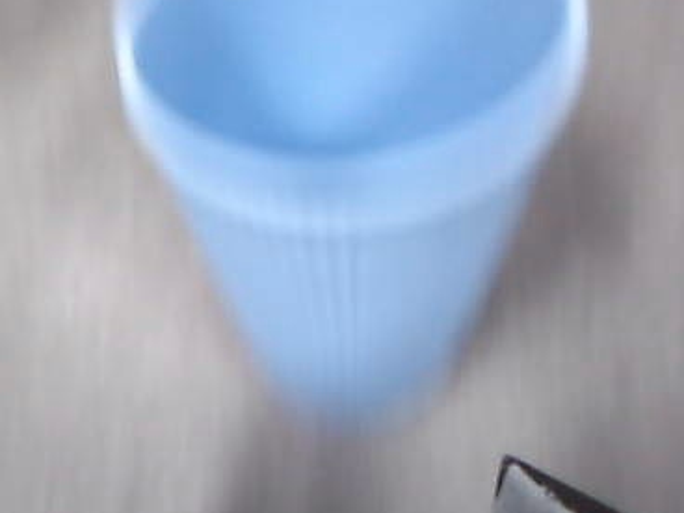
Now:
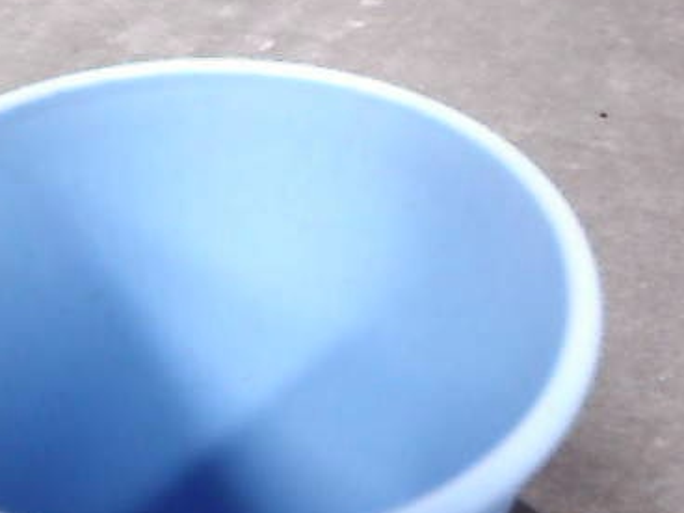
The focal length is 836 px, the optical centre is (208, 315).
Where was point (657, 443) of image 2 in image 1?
[656, 148]
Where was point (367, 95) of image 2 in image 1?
out of view
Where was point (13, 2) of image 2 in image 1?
out of view
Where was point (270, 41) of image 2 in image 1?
out of view
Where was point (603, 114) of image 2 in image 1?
out of view
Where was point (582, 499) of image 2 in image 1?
[599, 193]
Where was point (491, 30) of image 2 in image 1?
out of view
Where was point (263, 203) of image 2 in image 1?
out of view
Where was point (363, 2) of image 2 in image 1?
out of view
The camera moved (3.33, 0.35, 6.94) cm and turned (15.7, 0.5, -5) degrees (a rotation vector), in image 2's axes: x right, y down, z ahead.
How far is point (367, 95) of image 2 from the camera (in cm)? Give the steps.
Match in image 1: out of view, so can't triangulate
Depth ≈ 10.4 cm
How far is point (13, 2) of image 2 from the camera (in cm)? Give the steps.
Match in image 1: out of view, so can't triangulate
Depth ≈ 43.7 cm
